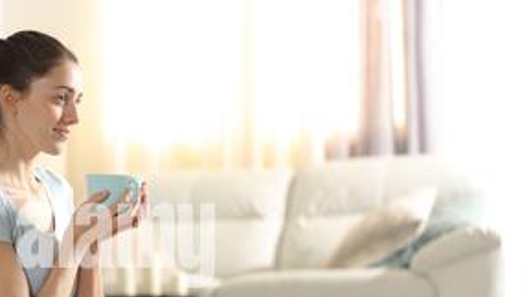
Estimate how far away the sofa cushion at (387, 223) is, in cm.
583.2
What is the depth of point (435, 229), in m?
5.902
